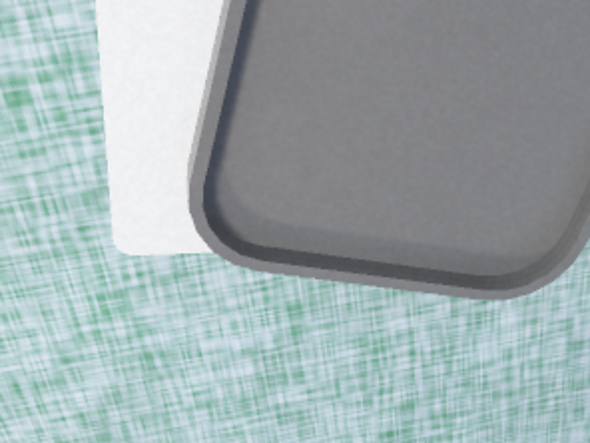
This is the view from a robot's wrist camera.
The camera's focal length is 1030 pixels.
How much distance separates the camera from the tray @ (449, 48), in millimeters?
407 mm or so.
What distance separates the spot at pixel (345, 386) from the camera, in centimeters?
The spot at pixel (345, 386) sits about 50.3 cm away.
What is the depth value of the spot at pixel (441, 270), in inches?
About 18.4 in from the camera.
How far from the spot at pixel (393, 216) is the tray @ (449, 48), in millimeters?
Close to 78 mm.
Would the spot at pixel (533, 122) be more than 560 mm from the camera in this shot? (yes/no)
No
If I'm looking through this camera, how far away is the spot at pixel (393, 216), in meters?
I'd say 0.447 m.
